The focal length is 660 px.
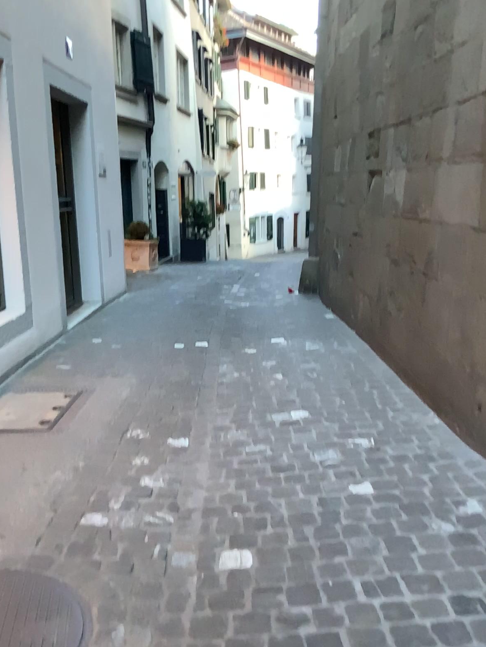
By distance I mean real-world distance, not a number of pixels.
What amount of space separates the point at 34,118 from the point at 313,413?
9.81 ft

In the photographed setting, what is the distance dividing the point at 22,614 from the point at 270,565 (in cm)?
78

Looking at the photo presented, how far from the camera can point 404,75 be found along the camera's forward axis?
4229 mm

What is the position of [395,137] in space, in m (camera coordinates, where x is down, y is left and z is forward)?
(-1.26, -1.02, 4.43)

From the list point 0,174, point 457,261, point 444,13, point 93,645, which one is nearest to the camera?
point 93,645

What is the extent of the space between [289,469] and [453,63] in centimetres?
214

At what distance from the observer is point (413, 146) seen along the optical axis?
13.0 ft

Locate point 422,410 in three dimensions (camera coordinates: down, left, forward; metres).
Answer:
(0.47, -0.97, 3.59)

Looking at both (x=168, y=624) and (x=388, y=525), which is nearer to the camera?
(x=168, y=624)

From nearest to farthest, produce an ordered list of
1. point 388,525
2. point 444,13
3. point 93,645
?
point 93,645 → point 388,525 → point 444,13

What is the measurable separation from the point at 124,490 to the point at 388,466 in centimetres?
114

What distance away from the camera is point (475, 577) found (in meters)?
2.05

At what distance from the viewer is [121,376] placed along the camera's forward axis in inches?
174

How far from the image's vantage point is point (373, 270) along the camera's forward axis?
4.91 metres

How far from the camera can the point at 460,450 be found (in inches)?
118

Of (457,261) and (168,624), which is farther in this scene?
(457,261)

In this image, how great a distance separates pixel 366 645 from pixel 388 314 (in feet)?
9.59

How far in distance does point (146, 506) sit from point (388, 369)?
2312 mm

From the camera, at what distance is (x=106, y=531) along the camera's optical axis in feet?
7.89

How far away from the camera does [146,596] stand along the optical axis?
203 cm

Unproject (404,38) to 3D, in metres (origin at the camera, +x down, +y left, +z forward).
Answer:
(-1.86, -1.05, 4.27)

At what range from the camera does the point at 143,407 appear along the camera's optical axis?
3790 millimetres
